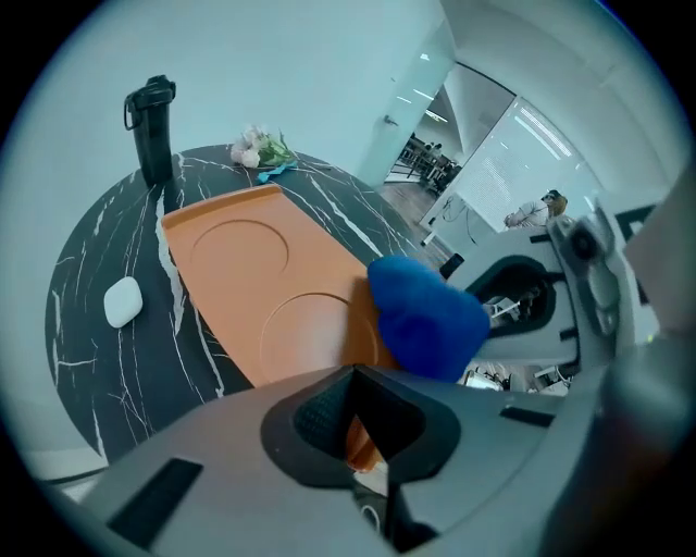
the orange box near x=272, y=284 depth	0.13 meters
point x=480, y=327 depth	0.07 meters
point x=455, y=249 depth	1.96 meters
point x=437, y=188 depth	3.44 meters
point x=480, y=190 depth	1.68 meters
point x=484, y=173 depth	1.54 meters
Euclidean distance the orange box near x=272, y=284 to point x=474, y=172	2.66 meters
